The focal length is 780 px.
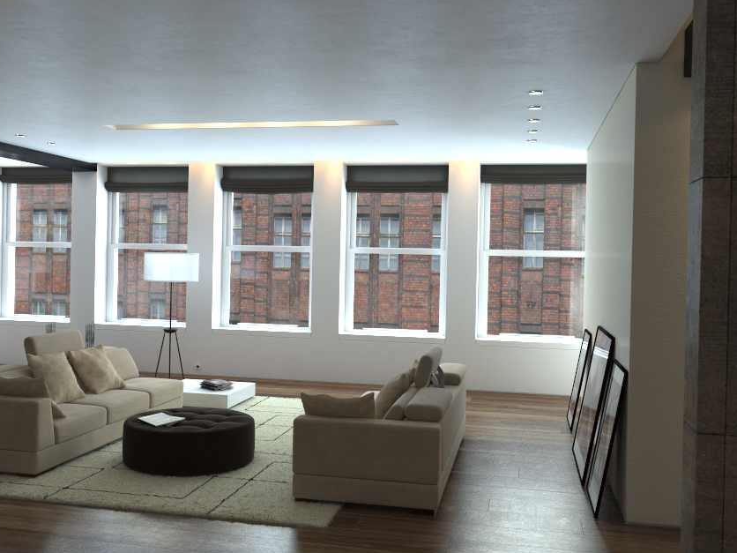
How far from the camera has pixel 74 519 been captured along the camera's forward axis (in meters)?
4.92

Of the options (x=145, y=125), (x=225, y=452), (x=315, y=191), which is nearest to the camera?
(x=225, y=452)

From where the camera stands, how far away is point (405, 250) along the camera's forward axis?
35.4 feet

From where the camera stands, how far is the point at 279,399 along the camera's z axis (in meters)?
9.24

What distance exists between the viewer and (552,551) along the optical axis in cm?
461

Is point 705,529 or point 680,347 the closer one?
point 705,529

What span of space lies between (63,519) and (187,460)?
110cm

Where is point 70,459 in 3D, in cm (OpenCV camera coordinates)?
(-237, 145, 617)

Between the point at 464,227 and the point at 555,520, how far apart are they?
18.4 ft

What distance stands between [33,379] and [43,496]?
96 cm

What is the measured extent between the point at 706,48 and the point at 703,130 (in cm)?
32

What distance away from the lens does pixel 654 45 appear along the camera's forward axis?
15.4 feet

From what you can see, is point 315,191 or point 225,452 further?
point 315,191

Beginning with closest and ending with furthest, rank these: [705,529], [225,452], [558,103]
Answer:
[705,529]
[225,452]
[558,103]

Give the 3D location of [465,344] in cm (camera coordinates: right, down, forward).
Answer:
(127, 89, 1031)

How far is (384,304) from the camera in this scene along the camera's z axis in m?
10.8

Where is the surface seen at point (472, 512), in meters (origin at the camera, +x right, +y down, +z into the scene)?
(0.69, 1.58, 5.28)

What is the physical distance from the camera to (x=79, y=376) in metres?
7.21

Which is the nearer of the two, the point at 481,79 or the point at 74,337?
the point at 481,79

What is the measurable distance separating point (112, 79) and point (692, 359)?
455cm

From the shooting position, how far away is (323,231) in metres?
10.7

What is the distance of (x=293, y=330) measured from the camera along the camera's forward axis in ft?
36.1

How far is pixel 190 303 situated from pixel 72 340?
366 centimetres
